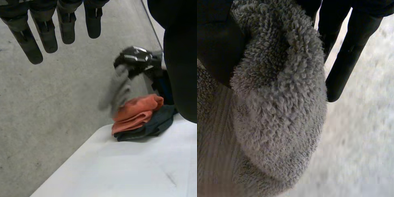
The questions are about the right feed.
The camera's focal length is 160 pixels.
Let me check the distance from the spot at pixel column 332, row 169 to the spot at pixel column 381, row 65. In cm, please. Reply in plain English.
Around 39.1 cm, point to point.

From this vantage point, how far off is the spot at pixel column 389, row 48? In cm, please. Reply in plain English.
It's 61.8 cm away.

the spot at pixel column 332, row 169 further than 20 cm from cam
Write 1 for yes and 0 for no.
1

what depth is the spot at pixel column 365, row 172 at
In cm, please. Reply in plain English.
Roughly 47.6 cm from the viewpoint.

